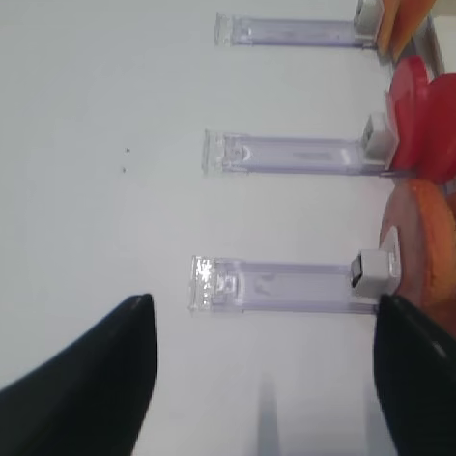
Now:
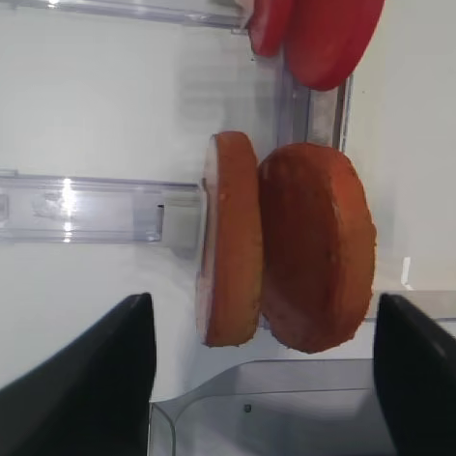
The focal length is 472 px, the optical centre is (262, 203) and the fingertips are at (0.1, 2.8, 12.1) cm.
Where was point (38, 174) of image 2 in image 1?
[256, 263]
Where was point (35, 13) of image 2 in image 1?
[260, 175]
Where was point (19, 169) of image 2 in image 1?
[244, 260]
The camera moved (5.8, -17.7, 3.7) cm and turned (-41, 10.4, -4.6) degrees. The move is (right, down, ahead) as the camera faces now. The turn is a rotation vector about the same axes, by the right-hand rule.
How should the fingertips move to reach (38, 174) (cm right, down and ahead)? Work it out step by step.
Same point in image 1: (256, 263)
Lens distortion: small
With the camera's turn undone = (256, 263) rotated by (41, -10.4, 4.6) degrees = (165, -121)
Disparity in y = -121 - 174 = -295 px
Pixels from centre = -121 - 203 = -324 px
Depth = (focal length · move down - pixels from centre · move ahead) / disparity = (472 · (-17.7) - (-324) · 3.7) / (-295) = (-8354.4 - (-1198.8)) / (-295) = -7155.6 / (-295) = 24.3 cm
Right of the camera = (x - centre x) · depth / focal length = (38 - 262) · 24.3 / 472 = -11.5 cm
Down from the camera = (y - centre y) · depth / focal length = (174 - 203) · 24.3 / 472 = -1.5 cm
From the fingertips = (right, down, depth) - fingertips = (-11.5, -1.5, 24.3) - (0.1, 2.8, 12.1) = (-11.6, -4.3, 12.2) cm
Between the fingers? no
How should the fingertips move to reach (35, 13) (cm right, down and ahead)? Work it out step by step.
Same point in image 1: (260, 175)
Lens distortion: small
With the camera's turn undone = (260, 175) rotated by (41, -10.4, 4.6) degrees = (172, -271)
Disparity in y = -271 - 13 = -284 px
Pixels from centre = -271 - 203 = -474 px
Depth = (focal length · move down - pixels from centre · move ahead) / disparity = (472 · (-17.7) - (-474) · 3.7) / (-284) = (-8354.4 - (-1753.8)) / (-284) = -6600.6 / (-284) = 23.2 cm
Right of the camera = (x - centre x) · depth / focal length = (35 - 262) · 23.2 / 472 = -11.2 cm
Down from the camera = (y - centre y) · depth / focal length = (13 - 203) · 23.2 / 472 = -9.3 cm
From the fingertips = (right, down, depth) - fingertips = (-11.2, -9.3, 23.2) - (0.1, 2.8, 12.1) = (-11.3, -12.1, 11.1) cm
Between the fingers? no
